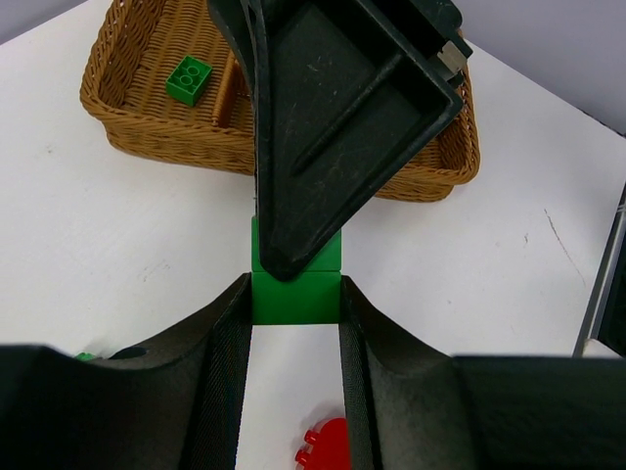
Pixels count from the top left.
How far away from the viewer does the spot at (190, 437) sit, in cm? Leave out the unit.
7.1
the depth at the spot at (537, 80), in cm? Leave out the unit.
59.8
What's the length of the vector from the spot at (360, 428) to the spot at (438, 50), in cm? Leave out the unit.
11.0
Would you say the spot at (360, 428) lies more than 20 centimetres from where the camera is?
No.
